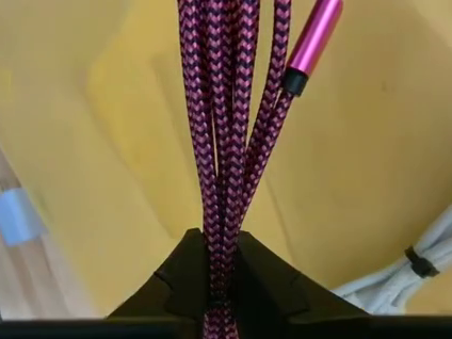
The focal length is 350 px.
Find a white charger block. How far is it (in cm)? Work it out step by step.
Position in the image: (19, 223)
Edges: (4, 192), (28, 240)
Apparent span = √((28 − 4)² + (240 − 192)²) = 54 px
Physical span ≈ 4.4 cm
Depth = focal length × physical span ÷ apparent span = 350 × 4.4 ÷ 54 = 28.5 cm
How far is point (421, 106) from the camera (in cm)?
13.4
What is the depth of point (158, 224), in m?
0.222
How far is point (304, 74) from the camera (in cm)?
8.7
